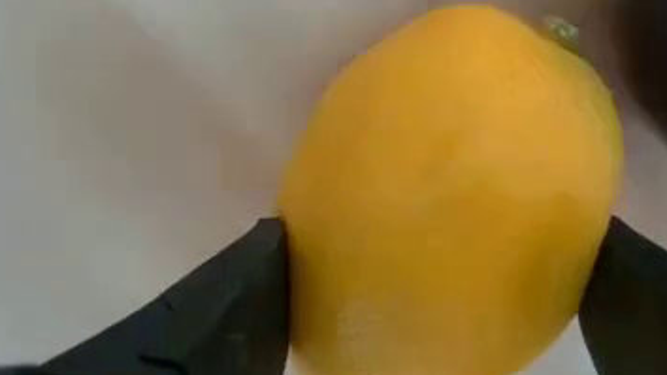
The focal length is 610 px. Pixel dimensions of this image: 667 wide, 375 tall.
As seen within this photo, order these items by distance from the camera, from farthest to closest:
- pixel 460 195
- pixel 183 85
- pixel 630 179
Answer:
pixel 630 179
pixel 183 85
pixel 460 195

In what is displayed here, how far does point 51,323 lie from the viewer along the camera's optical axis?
0.131 m

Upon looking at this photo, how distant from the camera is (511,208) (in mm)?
84

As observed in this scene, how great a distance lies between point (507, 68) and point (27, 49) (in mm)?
84

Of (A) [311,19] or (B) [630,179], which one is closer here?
(A) [311,19]

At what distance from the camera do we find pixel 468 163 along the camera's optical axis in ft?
0.274

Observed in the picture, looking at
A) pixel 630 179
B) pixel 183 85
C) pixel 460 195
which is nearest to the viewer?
pixel 460 195

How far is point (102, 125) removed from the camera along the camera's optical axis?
0.390 feet

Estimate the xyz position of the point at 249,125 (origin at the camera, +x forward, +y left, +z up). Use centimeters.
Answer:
(12.4, 1.7, 1.3)

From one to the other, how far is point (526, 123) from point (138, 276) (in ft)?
0.283

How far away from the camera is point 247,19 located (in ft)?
0.384

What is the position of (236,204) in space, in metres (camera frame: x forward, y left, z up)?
(0.130, 0.020, -0.003)

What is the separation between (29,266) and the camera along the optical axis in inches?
4.95

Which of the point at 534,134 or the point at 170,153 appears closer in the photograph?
the point at 534,134

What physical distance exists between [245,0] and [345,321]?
0.063 metres

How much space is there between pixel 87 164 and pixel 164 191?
1.5 centimetres

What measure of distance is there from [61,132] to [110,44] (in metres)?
0.019

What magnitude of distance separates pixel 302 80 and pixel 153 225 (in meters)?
0.042

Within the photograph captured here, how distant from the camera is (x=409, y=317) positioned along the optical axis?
0.295 ft

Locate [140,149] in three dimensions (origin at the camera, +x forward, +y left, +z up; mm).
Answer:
(122, 37, 8)

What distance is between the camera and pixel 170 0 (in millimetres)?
113

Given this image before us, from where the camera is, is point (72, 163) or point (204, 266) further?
point (72, 163)

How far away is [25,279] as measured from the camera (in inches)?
4.99
